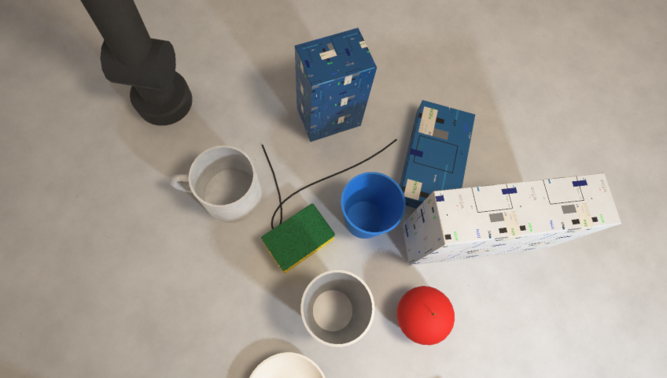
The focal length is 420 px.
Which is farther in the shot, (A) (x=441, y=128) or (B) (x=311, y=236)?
(A) (x=441, y=128)

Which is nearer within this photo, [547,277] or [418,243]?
[418,243]

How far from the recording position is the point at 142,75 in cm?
57.7

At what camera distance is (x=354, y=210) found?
669mm

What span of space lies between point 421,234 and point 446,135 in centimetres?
19.4

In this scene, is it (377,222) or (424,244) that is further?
(377,222)

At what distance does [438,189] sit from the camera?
25.70 inches

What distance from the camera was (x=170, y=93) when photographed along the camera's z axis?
2.173ft

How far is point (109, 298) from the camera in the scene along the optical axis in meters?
0.61

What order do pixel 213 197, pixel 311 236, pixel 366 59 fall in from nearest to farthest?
pixel 366 59
pixel 311 236
pixel 213 197

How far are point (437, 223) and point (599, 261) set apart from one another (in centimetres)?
35.4

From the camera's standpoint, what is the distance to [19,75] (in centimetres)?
70.9

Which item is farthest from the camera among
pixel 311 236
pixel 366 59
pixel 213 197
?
pixel 213 197

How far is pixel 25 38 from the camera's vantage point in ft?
2.40

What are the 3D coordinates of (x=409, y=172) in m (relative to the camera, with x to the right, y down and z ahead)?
(0.118, -0.025, 0.658)

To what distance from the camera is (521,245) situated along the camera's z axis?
58.8 centimetres

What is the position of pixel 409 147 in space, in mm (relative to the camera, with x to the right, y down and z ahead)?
(125, -68, 698)

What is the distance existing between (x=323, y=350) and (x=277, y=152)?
0.32 metres

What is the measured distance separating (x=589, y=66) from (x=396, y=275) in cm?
54.4

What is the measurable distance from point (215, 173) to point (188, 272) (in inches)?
6.15

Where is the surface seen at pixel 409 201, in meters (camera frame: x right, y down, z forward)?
(0.118, 0.019, 0.657)

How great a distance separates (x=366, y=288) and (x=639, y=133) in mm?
591

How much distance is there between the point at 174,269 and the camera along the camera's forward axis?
627 millimetres
